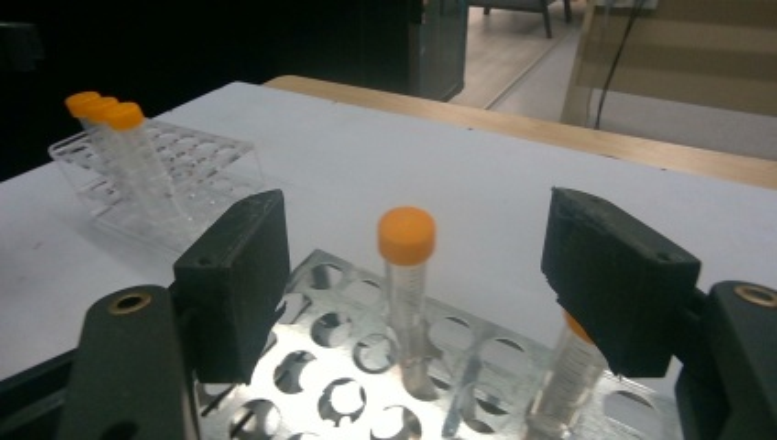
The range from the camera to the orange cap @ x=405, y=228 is 6 in.
